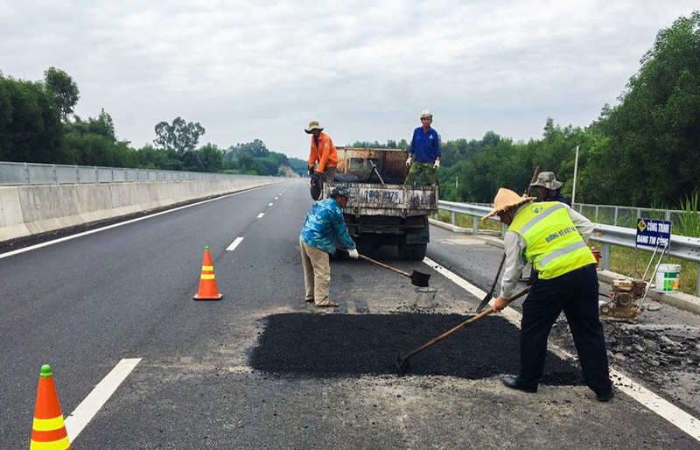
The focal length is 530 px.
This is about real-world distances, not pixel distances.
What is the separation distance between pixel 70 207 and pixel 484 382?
40.9ft

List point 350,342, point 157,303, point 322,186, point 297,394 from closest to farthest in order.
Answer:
point 297,394
point 350,342
point 157,303
point 322,186

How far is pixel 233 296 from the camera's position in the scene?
678cm

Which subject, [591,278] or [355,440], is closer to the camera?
[355,440]

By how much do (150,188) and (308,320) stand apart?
656 inches

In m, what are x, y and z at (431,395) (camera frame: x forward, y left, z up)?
(3.85, -0.60, -1.24)

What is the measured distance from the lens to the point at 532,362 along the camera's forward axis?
3.91m

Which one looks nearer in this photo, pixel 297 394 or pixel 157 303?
pixel 297 394

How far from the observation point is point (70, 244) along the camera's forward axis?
10438 millimetres

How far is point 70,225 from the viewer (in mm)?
13039

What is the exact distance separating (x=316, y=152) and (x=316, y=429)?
23.2 feet

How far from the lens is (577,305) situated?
3.93m

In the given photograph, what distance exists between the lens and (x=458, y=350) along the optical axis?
478 centimetres

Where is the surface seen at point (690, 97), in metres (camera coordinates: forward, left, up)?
(27.06, -17.52, 6.54)

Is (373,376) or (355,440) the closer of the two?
(355,440)

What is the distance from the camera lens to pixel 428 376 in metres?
4.22

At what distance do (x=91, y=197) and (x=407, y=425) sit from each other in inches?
545

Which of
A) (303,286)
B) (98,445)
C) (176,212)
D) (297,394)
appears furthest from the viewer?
(176,212)

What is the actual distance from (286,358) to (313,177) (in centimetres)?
591

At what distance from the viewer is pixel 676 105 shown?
2748 cm

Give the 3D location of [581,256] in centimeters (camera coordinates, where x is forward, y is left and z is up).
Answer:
(385, -169, -23)

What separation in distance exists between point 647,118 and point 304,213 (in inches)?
893

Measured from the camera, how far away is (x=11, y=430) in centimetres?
321
